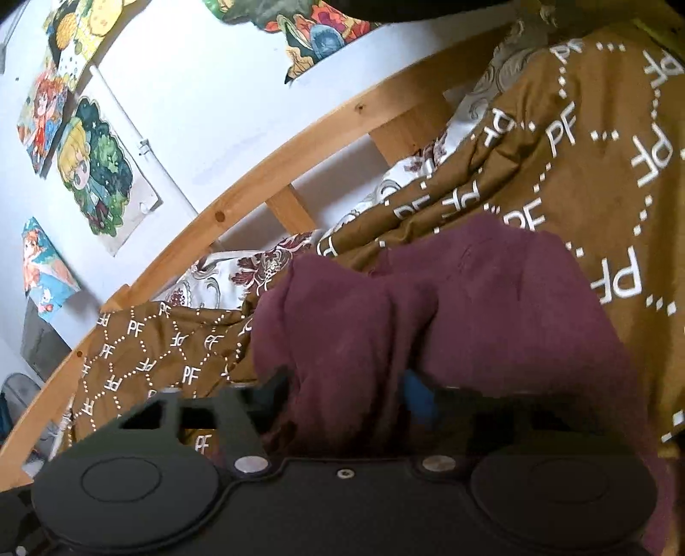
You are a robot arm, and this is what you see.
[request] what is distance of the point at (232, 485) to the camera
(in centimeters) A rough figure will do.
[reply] Maybe 5 cm.
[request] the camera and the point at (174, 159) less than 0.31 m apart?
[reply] Nope.
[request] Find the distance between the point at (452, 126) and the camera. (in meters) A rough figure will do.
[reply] Its depth is about 0.31 m.
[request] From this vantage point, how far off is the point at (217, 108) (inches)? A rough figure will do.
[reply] Its depth is about 18 in.
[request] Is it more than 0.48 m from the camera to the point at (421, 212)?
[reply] Nope.
